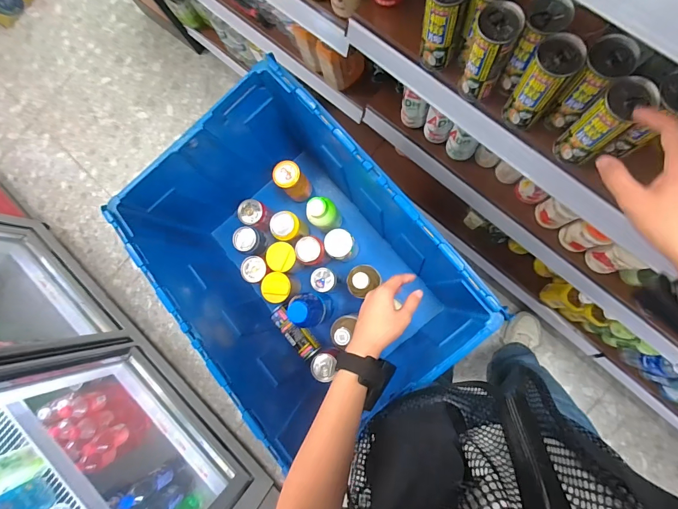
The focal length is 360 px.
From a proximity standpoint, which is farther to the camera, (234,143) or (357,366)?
(234,143)

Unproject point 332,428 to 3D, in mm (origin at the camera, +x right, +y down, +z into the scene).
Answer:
(-8, 197, 409)

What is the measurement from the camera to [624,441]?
110.5 cm

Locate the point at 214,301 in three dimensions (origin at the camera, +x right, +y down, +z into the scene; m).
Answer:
(-0.266, 0.100, 0.775)

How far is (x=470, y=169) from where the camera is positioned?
0.852 metres

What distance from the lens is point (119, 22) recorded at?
4.622ft

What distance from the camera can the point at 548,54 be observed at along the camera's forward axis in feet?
1.395

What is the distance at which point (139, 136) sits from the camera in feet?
4.639

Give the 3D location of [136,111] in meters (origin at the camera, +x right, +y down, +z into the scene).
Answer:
(-0.815, -0.575, 1.458)

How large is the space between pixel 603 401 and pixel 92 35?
7.482 feet

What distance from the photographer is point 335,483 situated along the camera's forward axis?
38.3cm

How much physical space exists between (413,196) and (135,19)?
1.343 meters

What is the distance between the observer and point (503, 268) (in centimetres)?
112.7

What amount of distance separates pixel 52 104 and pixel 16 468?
1411 mm

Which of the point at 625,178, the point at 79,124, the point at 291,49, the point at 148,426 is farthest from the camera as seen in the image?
the point at 79,124

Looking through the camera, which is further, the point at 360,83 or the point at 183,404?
the point at 183,404

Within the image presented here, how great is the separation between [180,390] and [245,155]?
0.950 metres

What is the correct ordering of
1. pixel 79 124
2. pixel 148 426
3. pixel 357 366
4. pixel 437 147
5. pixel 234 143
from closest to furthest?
pixel 357 366 → pixel 234 143 → pixel 437 147 → pixel 148 426 → pixel 79 124

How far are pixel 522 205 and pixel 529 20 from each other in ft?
1.506

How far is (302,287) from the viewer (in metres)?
0.859

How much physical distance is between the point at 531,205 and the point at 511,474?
64.2 cm

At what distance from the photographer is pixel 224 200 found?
830mm

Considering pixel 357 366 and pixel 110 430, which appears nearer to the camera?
pixel 357 366
